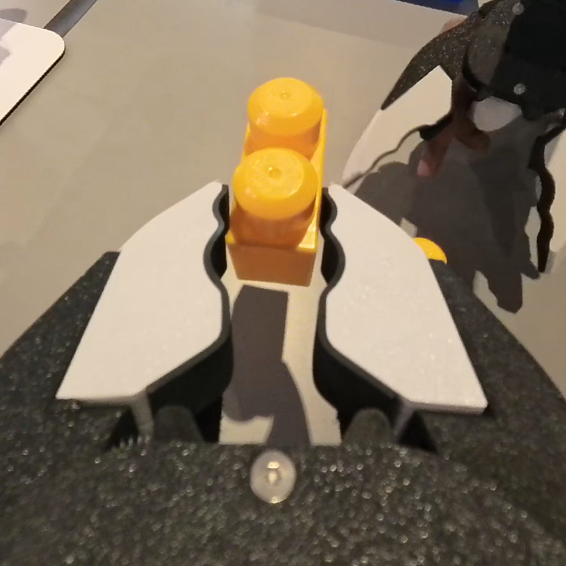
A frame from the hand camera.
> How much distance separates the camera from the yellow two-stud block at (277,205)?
10.7 centimeters
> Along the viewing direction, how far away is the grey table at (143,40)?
33.8 centimeters
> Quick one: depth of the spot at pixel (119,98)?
30.6 centimeters
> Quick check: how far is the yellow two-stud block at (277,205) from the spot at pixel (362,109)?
28.2 centimeters
